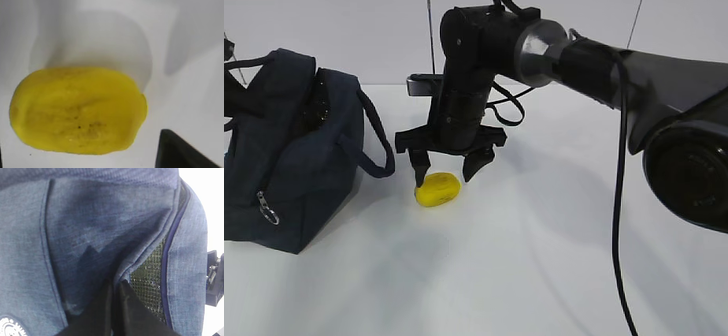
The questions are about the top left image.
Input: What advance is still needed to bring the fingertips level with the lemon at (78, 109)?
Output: 1.1 cm along the approach axis.
